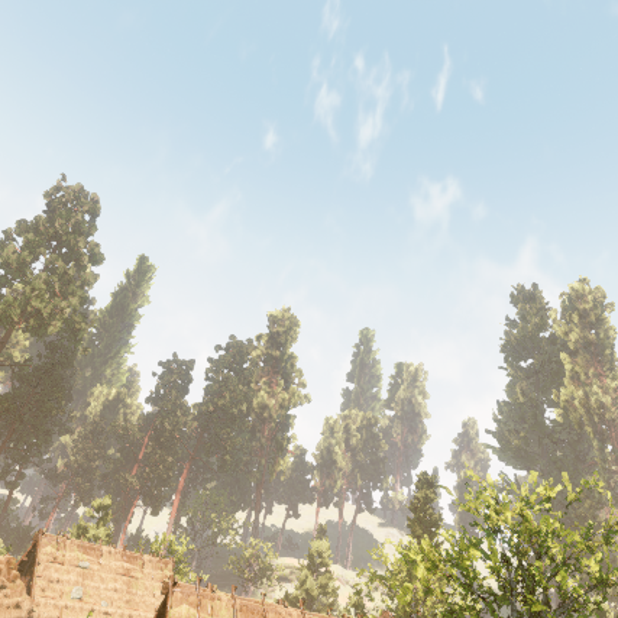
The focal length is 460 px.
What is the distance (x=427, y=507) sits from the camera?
60.5 m

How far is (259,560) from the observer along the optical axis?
68.2 metres

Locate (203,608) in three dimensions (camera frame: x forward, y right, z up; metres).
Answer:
(24.00, -5.33, -14.62)

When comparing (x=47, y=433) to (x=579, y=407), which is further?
(x=579, y=407)

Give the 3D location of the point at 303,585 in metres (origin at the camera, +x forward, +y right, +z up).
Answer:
(63.06, -1.05, -35.15)

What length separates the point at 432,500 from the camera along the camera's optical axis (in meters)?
61.6

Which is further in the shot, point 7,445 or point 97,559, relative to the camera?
point 7,445

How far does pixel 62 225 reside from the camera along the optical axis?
2668 inches

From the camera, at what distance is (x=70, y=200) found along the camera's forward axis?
70186 millimetres

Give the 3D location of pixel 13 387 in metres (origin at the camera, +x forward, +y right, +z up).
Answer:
(65.72, -42.76, -10.95)

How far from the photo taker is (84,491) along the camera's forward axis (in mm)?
73171

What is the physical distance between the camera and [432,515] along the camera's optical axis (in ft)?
198

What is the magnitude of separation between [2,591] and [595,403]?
278ft

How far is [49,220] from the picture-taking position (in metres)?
69.8

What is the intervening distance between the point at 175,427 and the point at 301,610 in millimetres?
57396

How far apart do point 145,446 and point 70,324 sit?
25700mm

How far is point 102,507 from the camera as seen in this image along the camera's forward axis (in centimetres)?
5410

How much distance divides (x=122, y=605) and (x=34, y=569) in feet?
23.9

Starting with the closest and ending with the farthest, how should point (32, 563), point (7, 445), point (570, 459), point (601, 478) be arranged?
point (32, 563)
point (7, 445)
point (601, 478)
point (570, 459)

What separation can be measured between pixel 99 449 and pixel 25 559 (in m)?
42.6

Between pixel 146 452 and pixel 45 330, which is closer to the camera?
pixel 45 330

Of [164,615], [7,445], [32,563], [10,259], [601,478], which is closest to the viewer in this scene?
[164,615]

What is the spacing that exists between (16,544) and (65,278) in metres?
37.8
